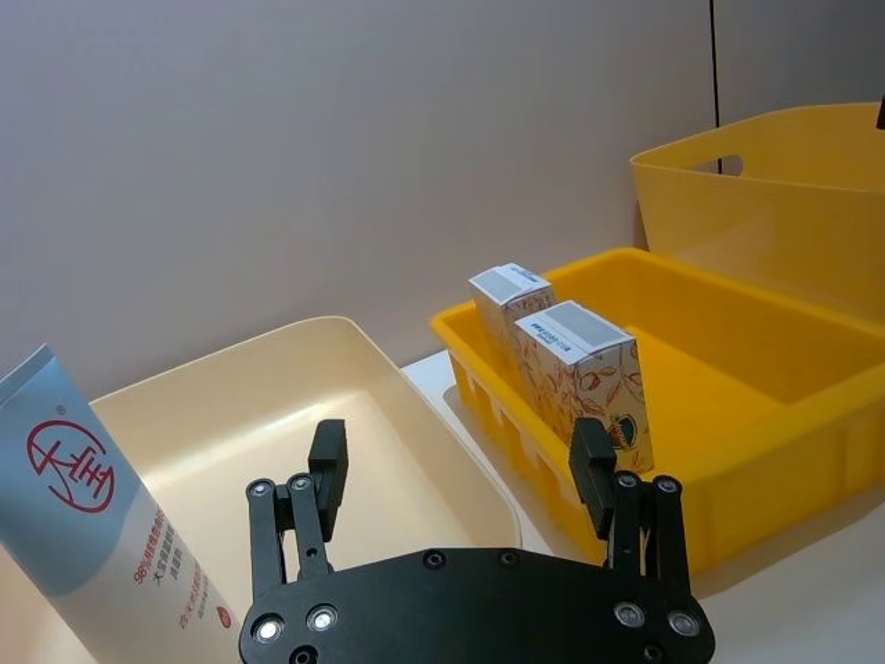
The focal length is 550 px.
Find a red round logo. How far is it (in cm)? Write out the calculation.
Pixel: (72, 466)
Endpoints: (36, 427), (110, 501)
Size in pixels = √((110 - 36)² + (501 - 427)²) = 105 px
Actual size ≈ 3.8 cm
Distance from the camera = focal length · actual size / size in pixels = 550 · 3.8 / 105 = 19.9 cm
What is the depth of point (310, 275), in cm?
46.5
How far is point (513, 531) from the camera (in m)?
0.21
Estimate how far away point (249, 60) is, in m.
0.40
